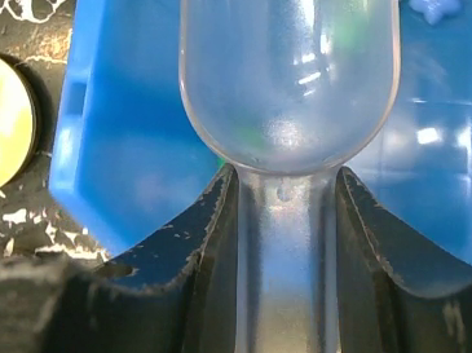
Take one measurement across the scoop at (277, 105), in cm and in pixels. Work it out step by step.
Real size ≈ 5.4 cm
Endpoints: (185, 105), (391, 105)
Size in the image = 391 − 185 = 206 px
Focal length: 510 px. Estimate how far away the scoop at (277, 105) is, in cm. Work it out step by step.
Depth = focal length × real size ÷ size in the image = 510 × 5.4 ÷ 206 = 13.4 cm
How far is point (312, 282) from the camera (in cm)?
12.6
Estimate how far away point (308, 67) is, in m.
0.133
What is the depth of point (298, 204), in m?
0.127
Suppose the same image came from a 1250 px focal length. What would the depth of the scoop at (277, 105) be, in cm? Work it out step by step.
Depth = focal length × real size ÷ size in the image = 1250 × 5.4 ÷ 206 = 32.8 cm
